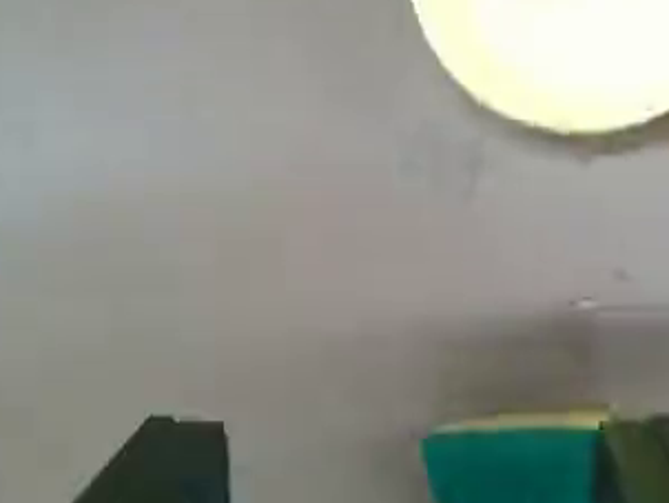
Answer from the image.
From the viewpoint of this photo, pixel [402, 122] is 34 centimetres away.
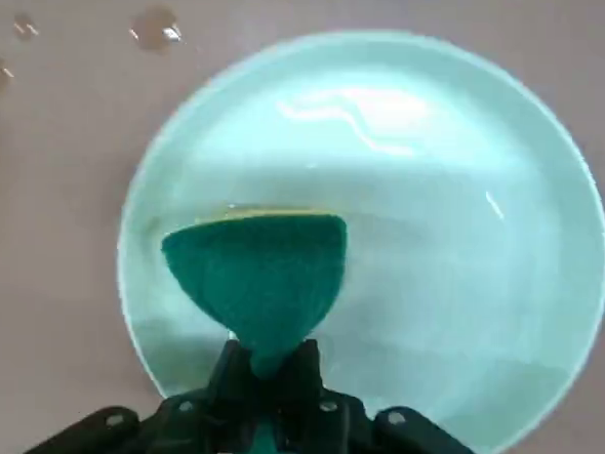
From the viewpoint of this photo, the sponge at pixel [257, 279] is 13 centimetres away.
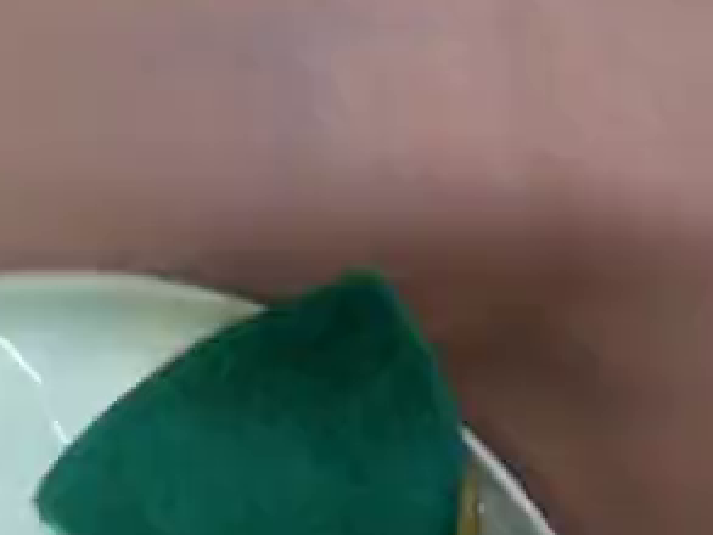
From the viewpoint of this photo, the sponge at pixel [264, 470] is 13 centimetres away.
